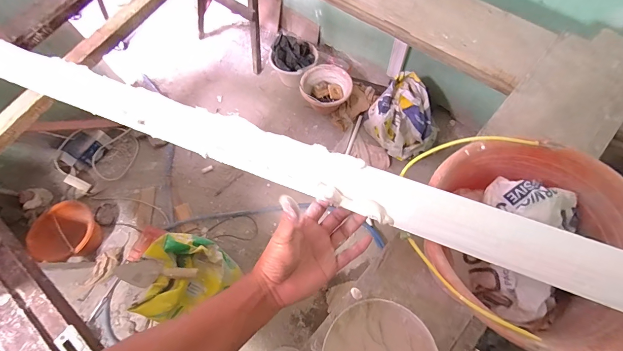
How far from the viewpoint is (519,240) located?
36.4 cm

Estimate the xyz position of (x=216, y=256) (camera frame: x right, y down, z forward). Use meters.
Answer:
(-0.334, 0.284, 1.065)

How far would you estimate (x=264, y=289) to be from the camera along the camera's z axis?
0.374 metres

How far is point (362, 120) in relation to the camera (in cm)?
159.0

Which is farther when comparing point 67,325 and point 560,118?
point 560,118

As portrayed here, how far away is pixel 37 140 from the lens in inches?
57.68

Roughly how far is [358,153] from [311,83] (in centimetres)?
44.1

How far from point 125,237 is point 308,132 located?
1.010m

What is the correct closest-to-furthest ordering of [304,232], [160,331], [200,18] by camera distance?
[160,331] < [304,232] < [200,18]

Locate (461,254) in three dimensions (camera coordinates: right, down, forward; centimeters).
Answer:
(22.2, 11.8, 44.9)

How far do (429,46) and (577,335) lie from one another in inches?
27.72

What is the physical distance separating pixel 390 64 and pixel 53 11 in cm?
134.9

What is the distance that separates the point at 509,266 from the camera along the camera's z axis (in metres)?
0.366

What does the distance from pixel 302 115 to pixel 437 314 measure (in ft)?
4.070

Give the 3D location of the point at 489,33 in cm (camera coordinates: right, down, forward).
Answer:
(45.2, -36.0, 77.0)

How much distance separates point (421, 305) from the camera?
53.5 centimetres

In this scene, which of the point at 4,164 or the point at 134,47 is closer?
the point at 4,164

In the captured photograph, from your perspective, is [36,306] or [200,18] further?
[200,18]

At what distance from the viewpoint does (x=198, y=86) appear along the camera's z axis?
1745 millimetres

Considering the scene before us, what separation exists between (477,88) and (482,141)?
1.231m

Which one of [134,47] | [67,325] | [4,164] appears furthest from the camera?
[134,47]

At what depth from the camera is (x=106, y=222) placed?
4.757 ft

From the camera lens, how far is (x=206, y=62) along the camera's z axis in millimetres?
1946
